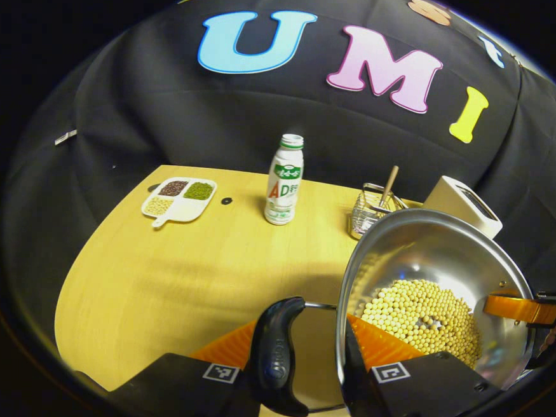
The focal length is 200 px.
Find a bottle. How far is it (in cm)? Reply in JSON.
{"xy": [283, 180], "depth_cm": 35.4}
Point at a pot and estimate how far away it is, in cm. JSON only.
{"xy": [440, 273], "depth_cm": 22.4}
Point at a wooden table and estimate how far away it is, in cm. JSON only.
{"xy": [166, 279], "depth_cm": 27.1}
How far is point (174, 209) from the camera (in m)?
0.373
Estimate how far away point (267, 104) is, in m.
0.494
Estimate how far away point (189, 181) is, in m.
0.453
